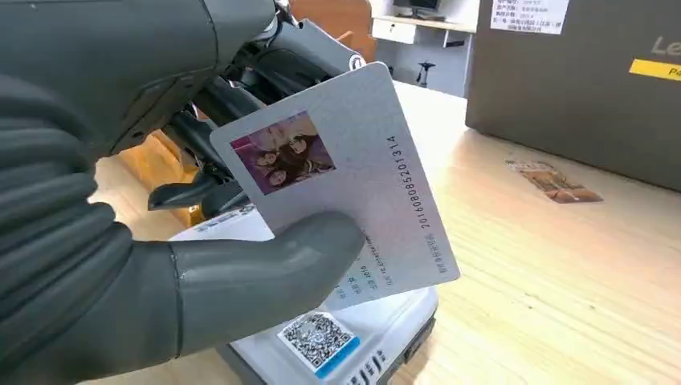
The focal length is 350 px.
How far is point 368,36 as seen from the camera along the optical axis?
248 mm

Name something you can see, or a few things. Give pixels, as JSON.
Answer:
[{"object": "sensor", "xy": [385, 330]}, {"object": "card", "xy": [345, 184]}]
